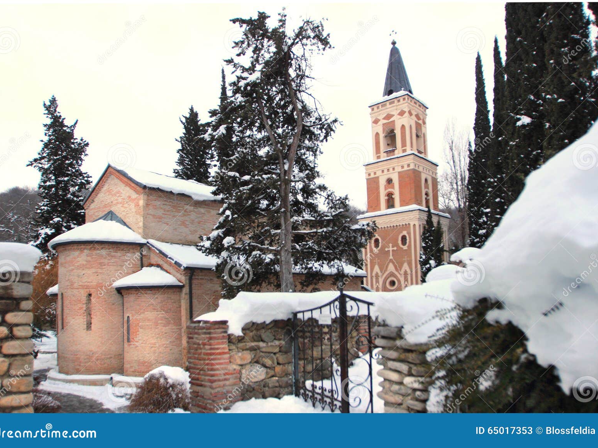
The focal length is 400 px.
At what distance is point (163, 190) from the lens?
16.2 m

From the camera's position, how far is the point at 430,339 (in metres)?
2.86

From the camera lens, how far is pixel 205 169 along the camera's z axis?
1219 inches

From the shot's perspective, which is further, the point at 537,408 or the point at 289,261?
the point at 289,261

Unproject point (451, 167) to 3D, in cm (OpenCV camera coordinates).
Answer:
(1002, -369, 2636)

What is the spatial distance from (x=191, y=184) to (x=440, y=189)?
18170 millimetres

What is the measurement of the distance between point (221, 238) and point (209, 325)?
771 centimetres

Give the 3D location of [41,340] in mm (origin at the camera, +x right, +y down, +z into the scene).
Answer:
(-12780, 5810, 19827)

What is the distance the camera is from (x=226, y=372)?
4.53 m

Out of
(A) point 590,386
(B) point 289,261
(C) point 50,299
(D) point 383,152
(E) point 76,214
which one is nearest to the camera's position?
(A) point 590,386

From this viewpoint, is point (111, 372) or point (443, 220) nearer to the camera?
point (111, 372)

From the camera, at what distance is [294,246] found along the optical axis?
41.2ft

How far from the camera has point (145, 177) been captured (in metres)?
16.7

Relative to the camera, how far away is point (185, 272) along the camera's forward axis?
13.6 meters

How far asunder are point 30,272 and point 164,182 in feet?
44.4

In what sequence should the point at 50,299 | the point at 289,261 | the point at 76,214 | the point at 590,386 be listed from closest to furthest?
the point at 590,386 → the point at 289,261 → the point at 50,299 → the point at 76,214

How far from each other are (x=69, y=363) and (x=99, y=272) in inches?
125

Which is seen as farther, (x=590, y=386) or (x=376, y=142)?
(x=376, y=142)

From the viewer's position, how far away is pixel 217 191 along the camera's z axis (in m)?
12.9

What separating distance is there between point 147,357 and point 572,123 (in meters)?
12.9

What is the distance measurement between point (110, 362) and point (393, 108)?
21513 mm

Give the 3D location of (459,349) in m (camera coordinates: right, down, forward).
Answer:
(0.98, 0.77, 2.47)

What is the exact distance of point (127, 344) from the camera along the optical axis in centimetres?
1333
